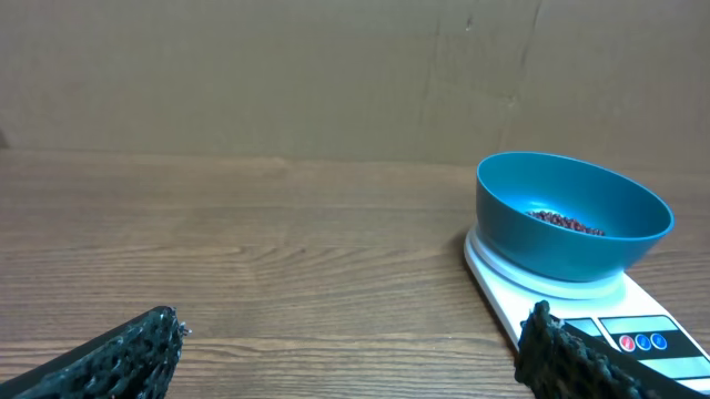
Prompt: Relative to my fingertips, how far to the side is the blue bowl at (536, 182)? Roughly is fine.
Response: Looks like 21 centimeters to the right.

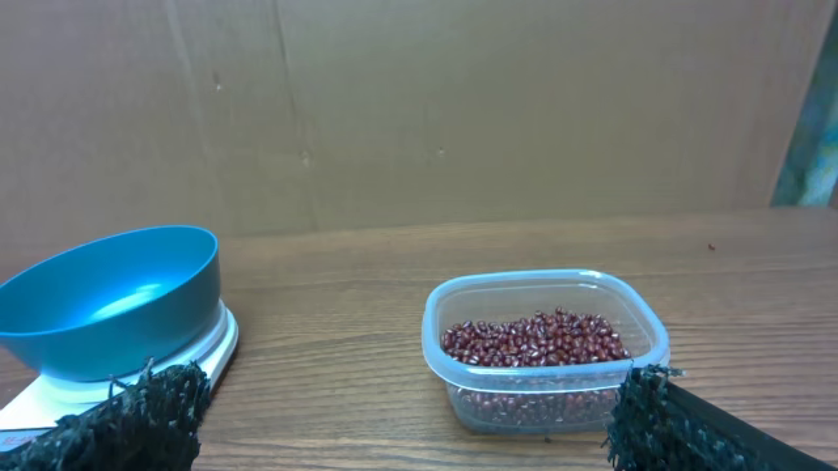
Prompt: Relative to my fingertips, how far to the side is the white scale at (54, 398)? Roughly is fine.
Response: Looks like 28 centimeters to the left.

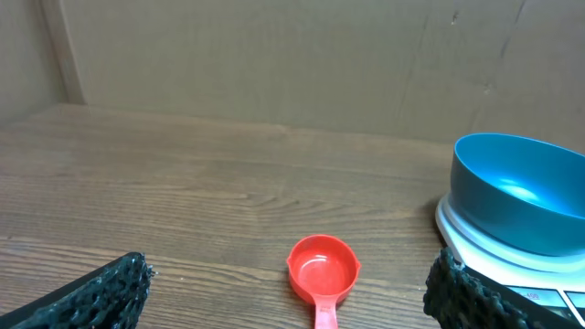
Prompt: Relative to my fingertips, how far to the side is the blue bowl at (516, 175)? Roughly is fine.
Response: Looks like 29 centimeters to the right.

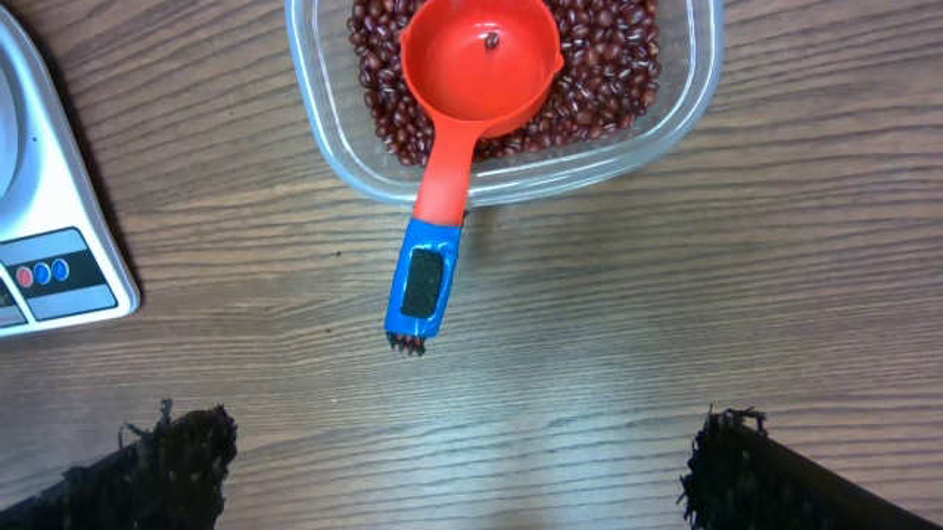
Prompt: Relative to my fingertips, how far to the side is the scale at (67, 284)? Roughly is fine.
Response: Looks like 26 centimeters to the left.

